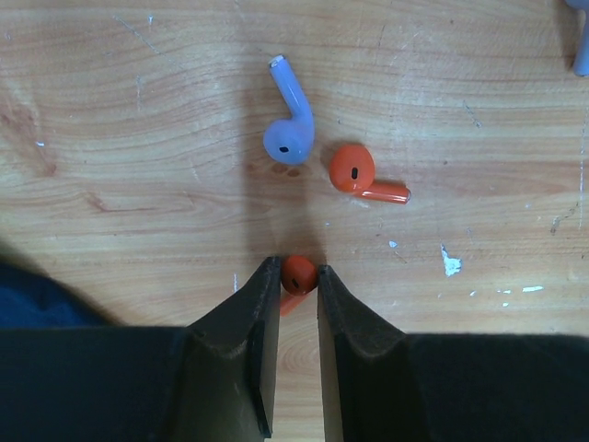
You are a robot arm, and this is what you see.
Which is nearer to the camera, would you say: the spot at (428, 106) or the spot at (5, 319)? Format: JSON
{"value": "spot at (428, 106)"}
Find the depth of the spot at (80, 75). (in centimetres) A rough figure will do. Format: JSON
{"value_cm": 11}
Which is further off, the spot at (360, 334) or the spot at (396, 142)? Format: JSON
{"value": "spot at (396, 142)"}
